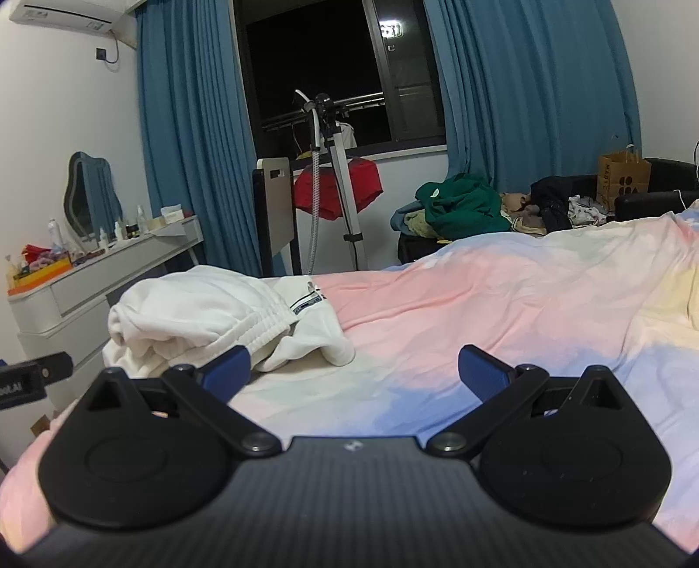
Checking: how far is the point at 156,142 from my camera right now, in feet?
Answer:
6.2 ft
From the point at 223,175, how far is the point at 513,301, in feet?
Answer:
6.2 ft
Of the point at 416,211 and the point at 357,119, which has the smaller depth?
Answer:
the point at 416,211
